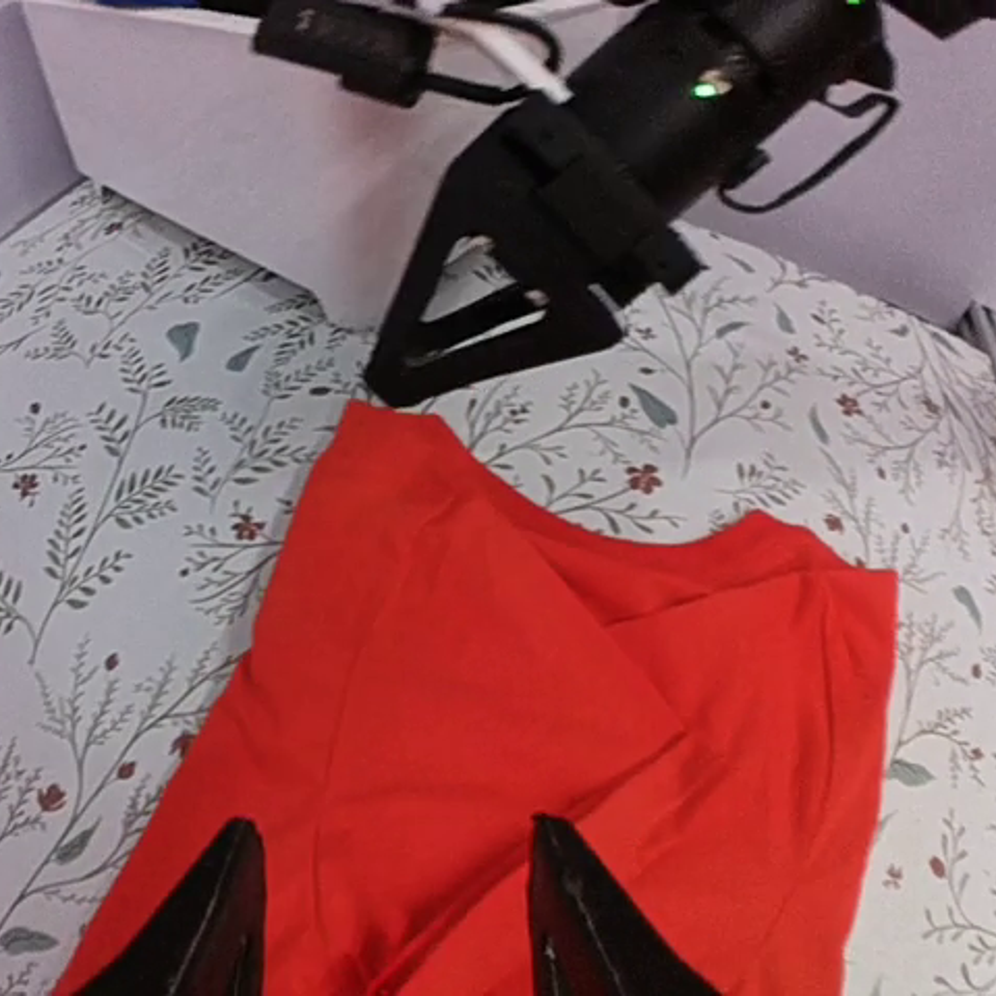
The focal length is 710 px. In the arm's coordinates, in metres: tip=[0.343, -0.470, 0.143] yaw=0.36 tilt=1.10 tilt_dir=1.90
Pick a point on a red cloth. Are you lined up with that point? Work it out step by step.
Red cloth: pixel (472, 665)
Going straight down, the gripper lands at: (376, 906)
Error right in the image: about 0.034 m
Error up in the image: about 0.087 m
Image right, in the arm's axes = (cos(yaw), sin(yaw)) = (cos(0.36), sin(0.36)) = (0.936, 0.352)
Image up, in the arm's axes = (-sin(yaw), cos(yaw)) = (-0.352, 0.936)
Move = error right * image right + error up * image up = 0.034 * (0.936, 0.352) + 0.087 * (-0.352, 0.936) = (0.001, 0.093) m
Goal = tip + move = (0.343, -0.470) + (0.001, 0.093) = (0.344, -0.377) m
Distance to move = sqrt(0.001^2 + 0.093^2) = 0.093 m
Lined up (within 0.02 m)? 0.093 >= 0.02, so no
